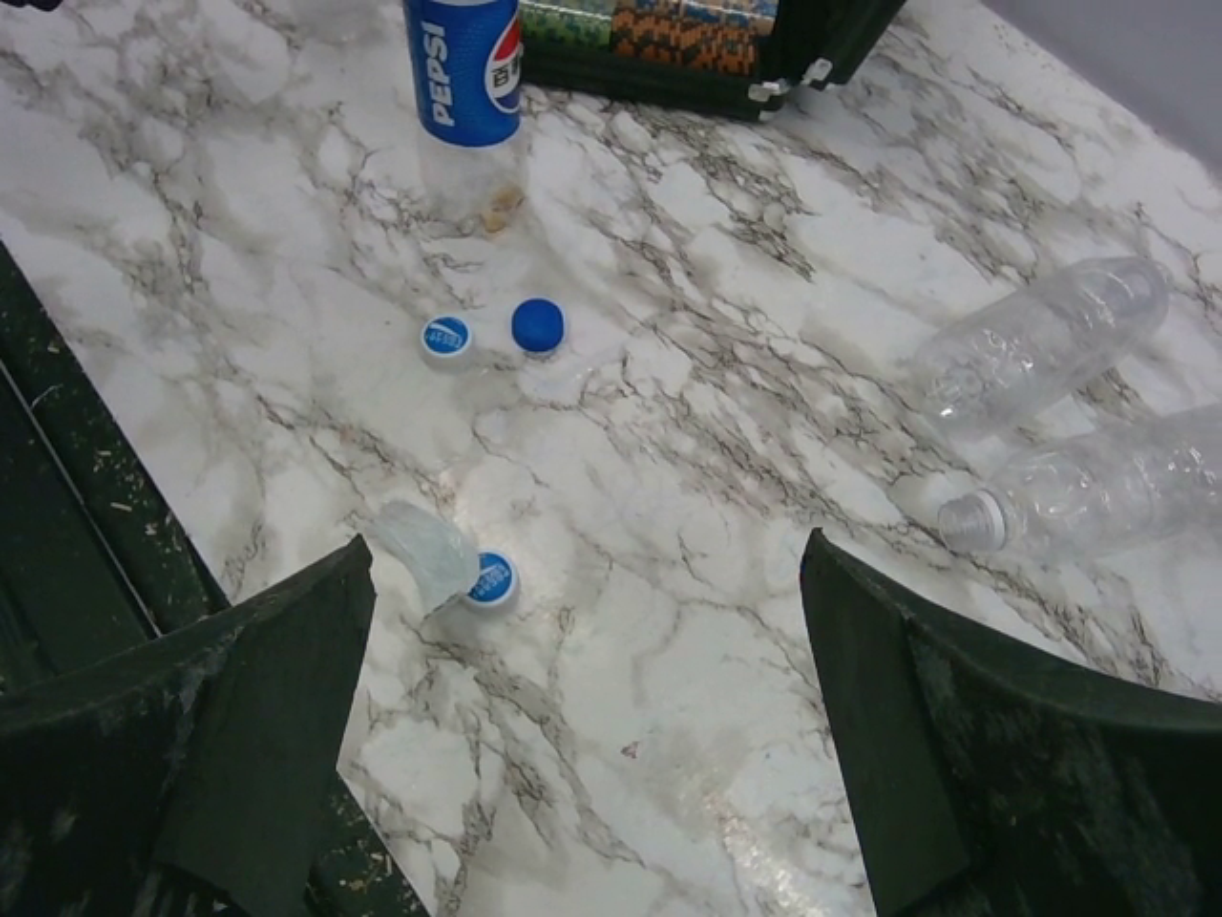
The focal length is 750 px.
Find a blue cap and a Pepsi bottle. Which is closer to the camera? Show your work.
Blue cap: at (537, 325), depth ≈ 42.7 cm
Pepsi bottle: at (464, 42), depth ≈ 34.7 cm
Comparison: 34.7 < 42.7
Answer: Pepsi bottle
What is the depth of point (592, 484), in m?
0.403
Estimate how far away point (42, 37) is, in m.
0.513
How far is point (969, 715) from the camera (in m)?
0.079
